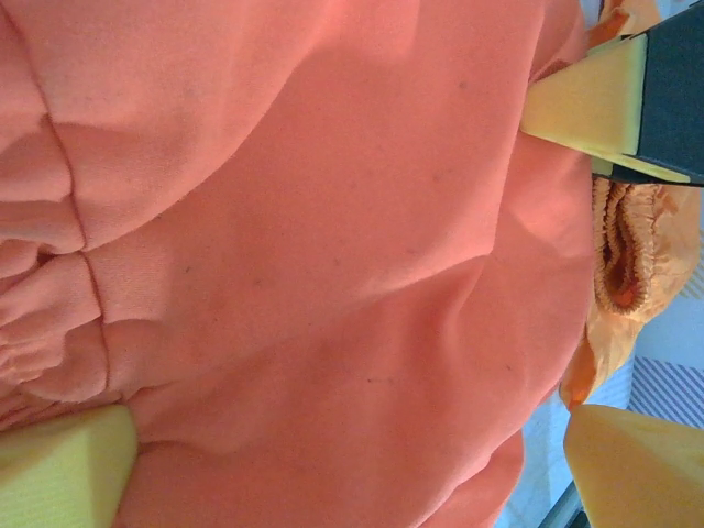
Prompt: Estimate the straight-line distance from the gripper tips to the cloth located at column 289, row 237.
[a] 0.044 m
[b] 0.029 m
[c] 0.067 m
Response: a

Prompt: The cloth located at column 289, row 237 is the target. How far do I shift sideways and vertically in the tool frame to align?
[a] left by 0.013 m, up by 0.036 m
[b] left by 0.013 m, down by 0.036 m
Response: a

